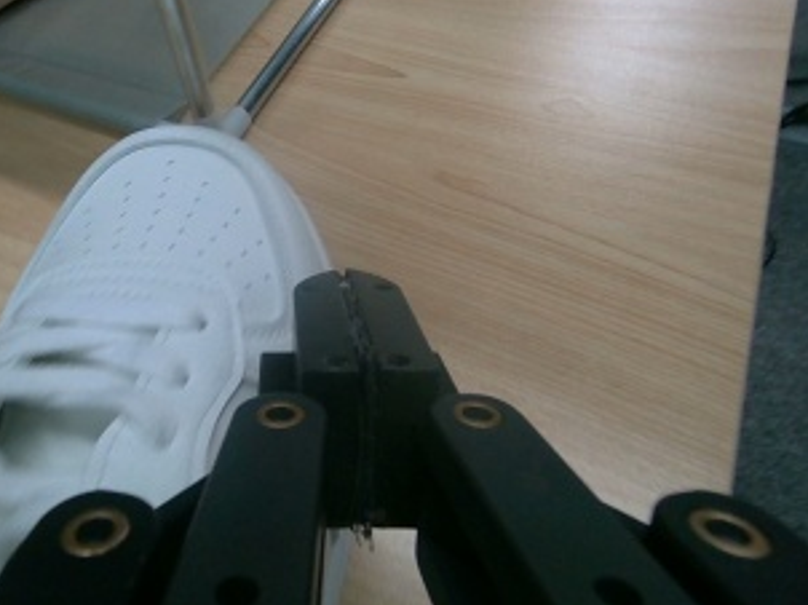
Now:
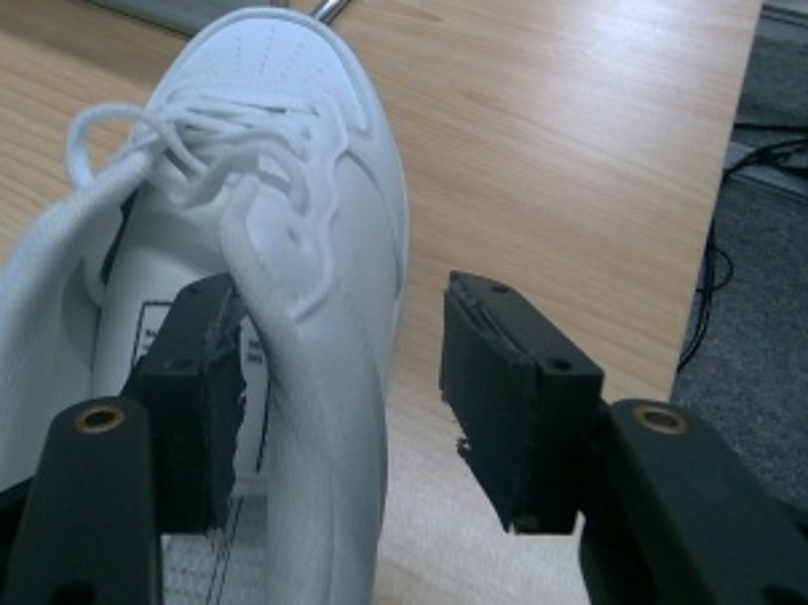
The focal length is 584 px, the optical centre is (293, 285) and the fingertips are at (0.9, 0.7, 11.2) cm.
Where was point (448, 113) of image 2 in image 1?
[415, 206]
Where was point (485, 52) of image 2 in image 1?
[458, 115]
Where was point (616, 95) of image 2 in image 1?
[620, 158]
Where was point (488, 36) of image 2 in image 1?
[461, 92]
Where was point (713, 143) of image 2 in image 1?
[747, 219]
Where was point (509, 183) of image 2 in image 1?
[493, 300]
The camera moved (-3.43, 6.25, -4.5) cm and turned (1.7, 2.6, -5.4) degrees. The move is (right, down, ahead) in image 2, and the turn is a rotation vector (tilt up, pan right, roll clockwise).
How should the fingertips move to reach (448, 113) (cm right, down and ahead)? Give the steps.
Same point in image 1: (415, 206)
Lens distortion: small
Corrected for the turn = (415, 206) rotated by (-1.7, -2.6, 5.4) degrees = (393, 235)
Parallax in y = 235 - 113 = 122 px
Pixels from centre = 235 - 285 = -50 px
Depth = (focal length * move down - pixels from centre * move ahead) / parallax = (584 * 6.25 - (-50) * (-4.5)) / 122 = (3650 - 225) / 122 = 3425 / 122 = 28.1 cm
Right of the camera = (x - centre x) * depth / focal length = (448 - 293) * 28.1 / 584 = 7.5 cm
Down from the camera = (y - centre y) * depth / focal length = (113 - 285) * 28.1 / 584 = -8.3 cm
Offset = (right, down, depth) - fingertips = (7.5, -8.3, 28.1) - (0.9, 0.7, 11.2) = (6.6, -9.0, 16.9) cm
If I closed now, would that point be between the fingertips? no
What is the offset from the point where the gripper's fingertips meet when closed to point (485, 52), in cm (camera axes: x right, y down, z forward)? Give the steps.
Same point in image 1: (458, 115)
Lens distortion: small
Corrected for the turn = (458, 115) rotated by (-1.7, -2.6, 5.4) degrees = (443, 150)
Parallax in y = 150 - 52 = 98 px
Pixels from centre = 150 - 285 = -135 px
Depth = (focal length * move down - pixels from centre * move ahead) / parallax = (584 * 6.25 - (-135) * (-4.5)) / 98 = (3650 - 607.5) / 98 = 3042.5 / 98 = 31.0 cm
Right of the camera ≈ 10.3 cm
Down from the camera ≈ -12.5 cm
Offset = (right, down, depth) - fingertips = (10.3, -12.5, 31.0) - (0.9, 0.7, 11.2) = (9.4, -13.2, 19.8) cm
If I closed now, would that point be between the fingertips? no
